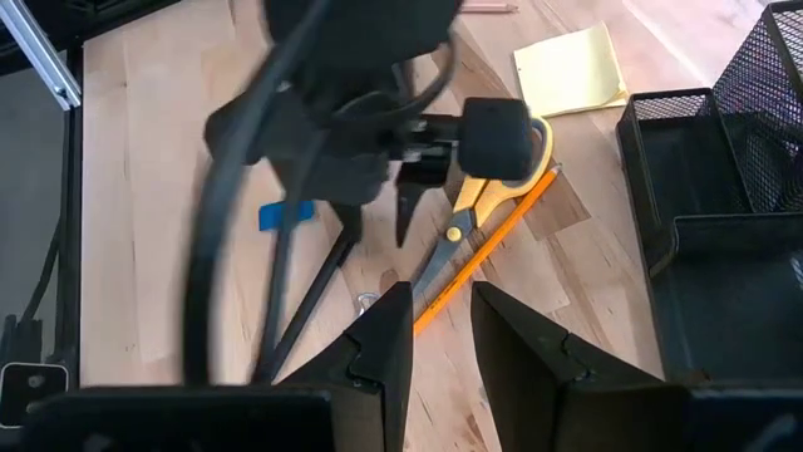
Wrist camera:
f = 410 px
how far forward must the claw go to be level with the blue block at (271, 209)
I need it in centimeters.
22.1 centimeters ahead.

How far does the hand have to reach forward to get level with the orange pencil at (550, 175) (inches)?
7.9 inches or so.

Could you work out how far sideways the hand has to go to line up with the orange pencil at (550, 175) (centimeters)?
Around 9.4 centimeters to the right.

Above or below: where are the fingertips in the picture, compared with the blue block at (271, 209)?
In the picture, the fingertips are below the blue block at (271, 209).

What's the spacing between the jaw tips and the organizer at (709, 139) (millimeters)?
272 millimeters.

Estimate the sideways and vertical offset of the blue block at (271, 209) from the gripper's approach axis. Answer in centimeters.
Shift 12.4 centimeters to the left and 4.8 centimeters down.

